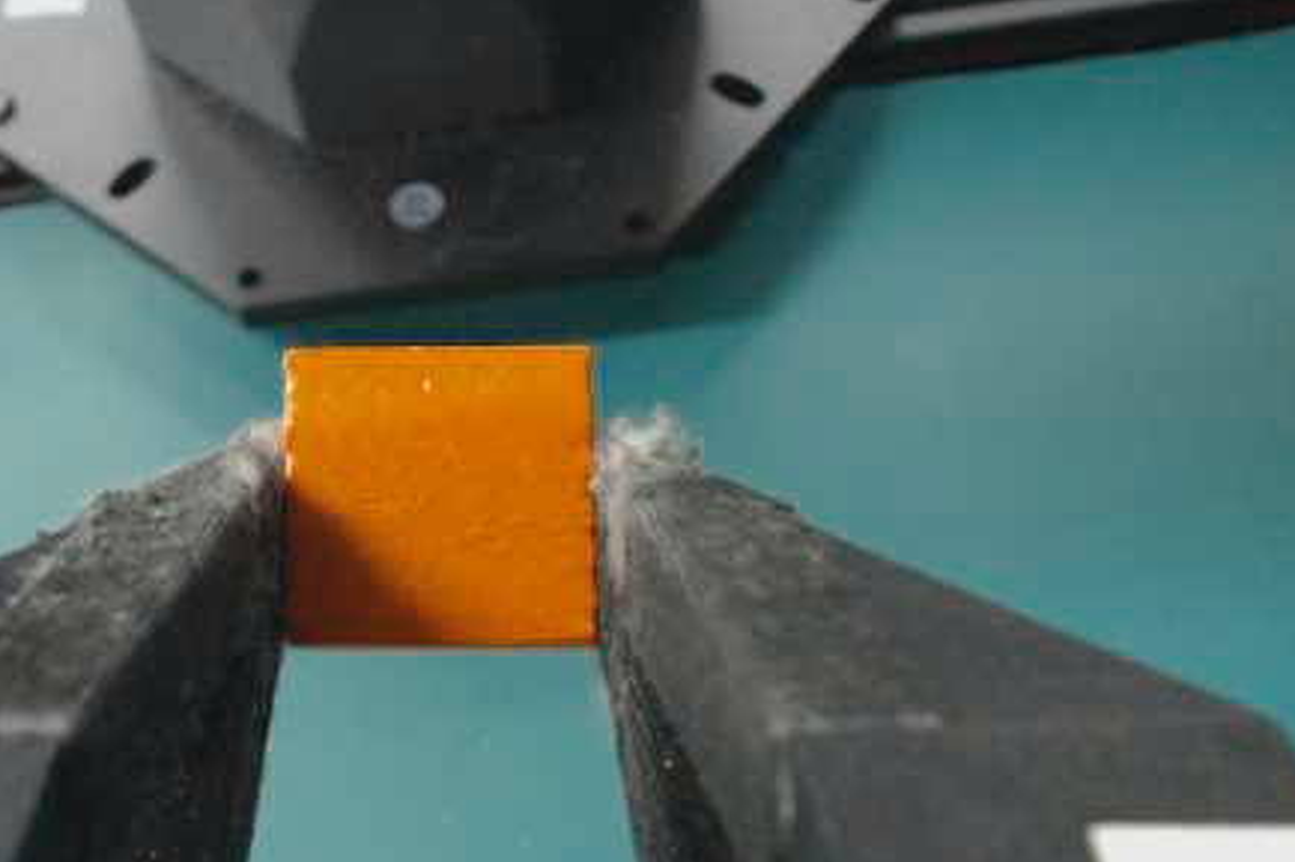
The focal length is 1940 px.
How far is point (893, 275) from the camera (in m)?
0.353
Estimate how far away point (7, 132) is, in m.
0.370
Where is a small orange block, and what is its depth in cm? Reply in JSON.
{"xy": [443, 520], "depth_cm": 15.7}
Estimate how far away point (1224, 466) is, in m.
0.322
